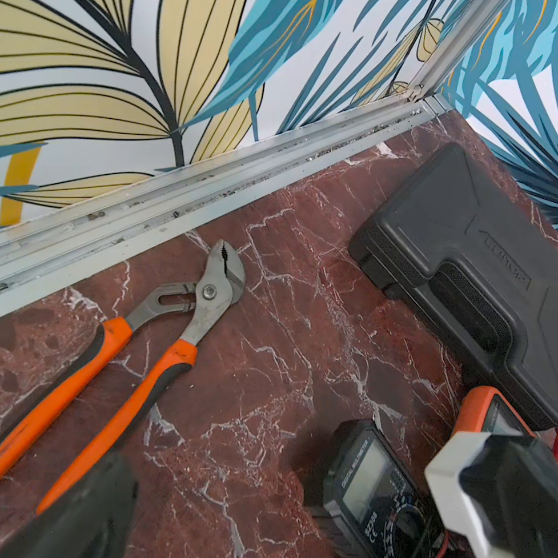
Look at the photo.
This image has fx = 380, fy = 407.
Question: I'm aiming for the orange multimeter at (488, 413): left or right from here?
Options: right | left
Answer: right

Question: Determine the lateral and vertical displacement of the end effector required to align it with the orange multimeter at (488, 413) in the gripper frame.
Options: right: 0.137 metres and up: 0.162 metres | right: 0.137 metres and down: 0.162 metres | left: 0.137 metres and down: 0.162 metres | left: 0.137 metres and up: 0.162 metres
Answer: right: 0.137 metres and down: 0.162 metres

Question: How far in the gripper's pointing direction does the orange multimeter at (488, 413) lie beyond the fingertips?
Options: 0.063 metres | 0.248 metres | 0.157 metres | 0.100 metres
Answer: 0.157 metres

